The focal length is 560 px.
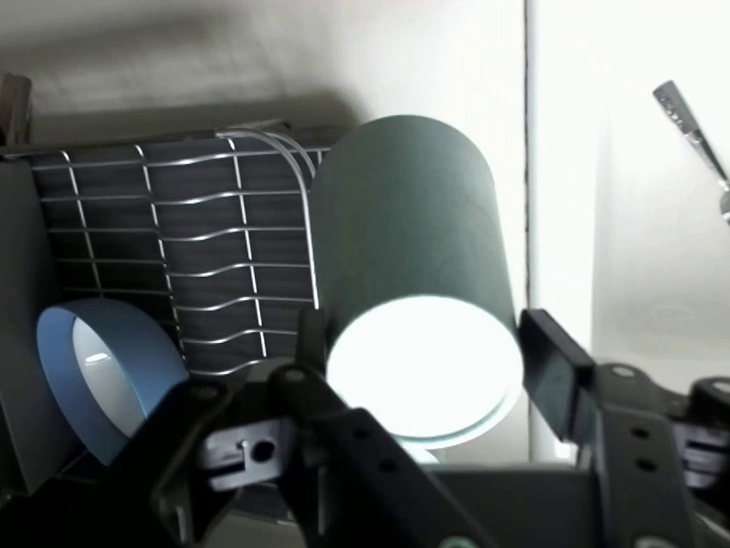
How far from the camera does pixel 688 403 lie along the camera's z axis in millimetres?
125

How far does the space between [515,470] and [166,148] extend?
1.422 feet

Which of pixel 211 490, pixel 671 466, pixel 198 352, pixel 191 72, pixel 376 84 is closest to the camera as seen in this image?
pixel 671 466

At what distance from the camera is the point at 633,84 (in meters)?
0.547

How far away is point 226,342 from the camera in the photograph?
0.516 m

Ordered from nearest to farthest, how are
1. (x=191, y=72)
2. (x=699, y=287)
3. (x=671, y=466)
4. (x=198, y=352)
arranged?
(x=671, y=466) → (x=191, y=72) → (x=198, y=352) → (x=699, y=287)

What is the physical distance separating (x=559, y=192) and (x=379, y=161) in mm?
273

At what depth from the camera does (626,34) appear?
534 mm

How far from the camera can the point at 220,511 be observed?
11.2 centimetres

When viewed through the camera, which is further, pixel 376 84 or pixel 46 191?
pixel 46 191

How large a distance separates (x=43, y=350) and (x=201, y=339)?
0.497 feet

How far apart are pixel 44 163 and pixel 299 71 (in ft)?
0.856

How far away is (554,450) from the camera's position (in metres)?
0.490

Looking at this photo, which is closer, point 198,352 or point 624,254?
point 198,352

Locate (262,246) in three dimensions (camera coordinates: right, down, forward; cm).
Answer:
(-8.8, -2.3, 47.2)

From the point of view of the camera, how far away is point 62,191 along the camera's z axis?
0.512 meters

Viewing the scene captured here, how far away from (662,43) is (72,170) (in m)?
0.552

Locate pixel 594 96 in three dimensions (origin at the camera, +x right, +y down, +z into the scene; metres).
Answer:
(0.156, -0.122, 0.398)

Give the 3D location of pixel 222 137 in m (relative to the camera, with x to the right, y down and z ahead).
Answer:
(-0.104, -0.099, 0.398)

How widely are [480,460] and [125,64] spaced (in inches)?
19.33

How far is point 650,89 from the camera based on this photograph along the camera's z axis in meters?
0.544

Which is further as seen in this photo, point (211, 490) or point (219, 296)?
point (219, 296)

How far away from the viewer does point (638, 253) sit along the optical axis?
59.3 centimetres
